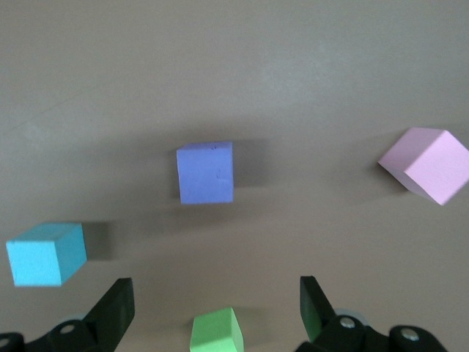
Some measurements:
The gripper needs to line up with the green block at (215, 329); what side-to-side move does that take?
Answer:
left by 16 mm
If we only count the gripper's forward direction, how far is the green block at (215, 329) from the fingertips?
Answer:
206 mm
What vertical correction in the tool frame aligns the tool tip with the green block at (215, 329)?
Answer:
down by 176 mm
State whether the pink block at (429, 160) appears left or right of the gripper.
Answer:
right
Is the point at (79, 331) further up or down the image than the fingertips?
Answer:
down
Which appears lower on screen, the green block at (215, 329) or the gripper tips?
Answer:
the green block at (215, 329)
